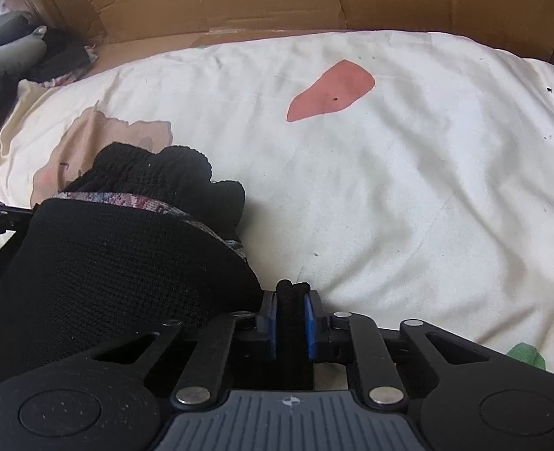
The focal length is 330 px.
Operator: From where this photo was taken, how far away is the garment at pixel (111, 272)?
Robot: 12.8 cm.
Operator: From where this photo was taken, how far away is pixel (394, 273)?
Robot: 15.9 cm.
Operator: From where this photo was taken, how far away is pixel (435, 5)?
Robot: 23.8 cm.
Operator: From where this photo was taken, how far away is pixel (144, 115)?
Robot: 30.3 cm.
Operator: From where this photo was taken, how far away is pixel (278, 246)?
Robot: 18.7 cm.
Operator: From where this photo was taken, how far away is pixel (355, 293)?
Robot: 16.0 cm.
